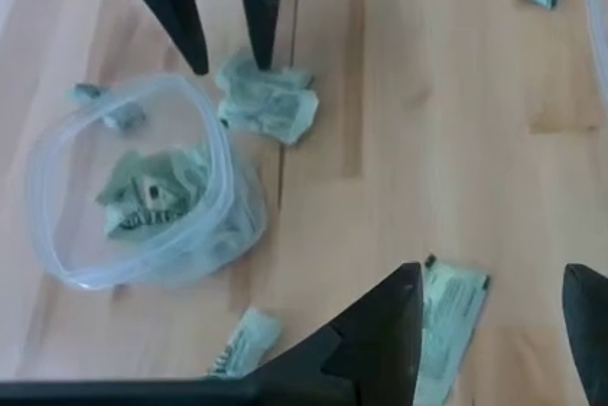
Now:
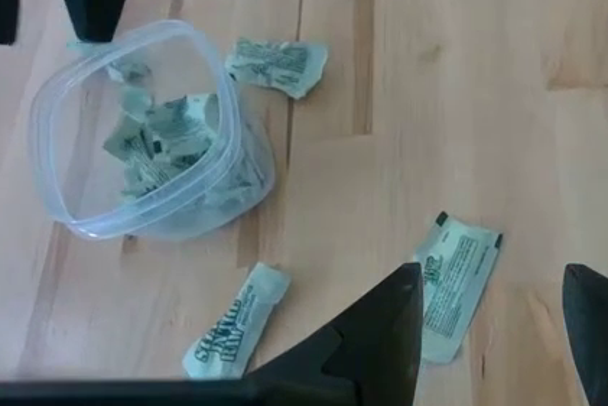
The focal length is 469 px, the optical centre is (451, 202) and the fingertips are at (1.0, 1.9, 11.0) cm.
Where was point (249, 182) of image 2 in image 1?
[240, 228]
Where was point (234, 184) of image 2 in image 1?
[227, 229]
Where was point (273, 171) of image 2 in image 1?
[265, 216]
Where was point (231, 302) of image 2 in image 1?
[222, 349]
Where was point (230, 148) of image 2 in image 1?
[223, 194]
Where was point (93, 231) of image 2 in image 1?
[84, 282]
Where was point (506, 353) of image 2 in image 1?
[495, 395]
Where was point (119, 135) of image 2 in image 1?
[113, 184]
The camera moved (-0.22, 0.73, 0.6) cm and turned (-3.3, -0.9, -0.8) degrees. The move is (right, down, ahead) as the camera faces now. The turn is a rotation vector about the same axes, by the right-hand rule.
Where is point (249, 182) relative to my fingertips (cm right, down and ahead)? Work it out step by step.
Same point in image 1: (240, 228)
Lens distortion: small
With the camera's turn undone = (240, 228) rotated by (3.3, 0.9, 0.8) degrees = (249, 198)
Shift in y = 198 − 182 = 16 px
Pixels from centre = 198 − 202 = -4 px
Depth = (focal length × move down − pixels from centre × move ahead) / shift = (469 × 0.73 − (-4) × 0.6) / 16 = (342.37 − (-2.4)) / 16 = 344.77 / 16 = 21.5 cm
Right of the camera = (x − centre x) × depth / focal length = (249 − 451) × 21.5 / 469 = -9.3 cm
Down from the camera = (y − centre y) × depth / focal length = (182 − 202) × 21.5 / 469 = -0.9 cm
From the fingertips = (right, down, depth) − fingertips = (-9.3, -0.9, 21.5) − (1.0, 1.9, 11.0) = (-10.3, -2.8, 10.5) cm
Is that point where the fingertips would close? no
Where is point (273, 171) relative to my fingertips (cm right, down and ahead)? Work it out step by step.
Same point in image 1: (265, 216)
Lens distortion: small
With the camera's turn undone = (265, 216) rotated by (3.3, 0.9, 0.8) degrees = (273, 186)
Shift in y = 186 − 171 = 15 px
Pixels from centre = 186 − 202 = -16 px
Depth = (focal length × move down − pixels from centre × move ahead) / shift = (469 × 0.73 − (-16) × 0.6) / 15 = (342.37 − (-9.6)) / 15 = 351.97 / 15 = 23.5 cm
Right of the camera = (x − centre x) × depth / focal length = (273 − 451) × 23.5 / 469 = -8.9 cm
Down from the camera = (y − centre y) × depth / focal length = (171 − 202) × 23.5 / 469 = -1.6 cm
From the fingertips = (right, down, depth) − fingertips = (-8.9, -1.6, 23.5) − (1.0, 1.9, 11.0) = (-9.9, -3.5, 12.5) cm
Is that point where the fingertips would close? no
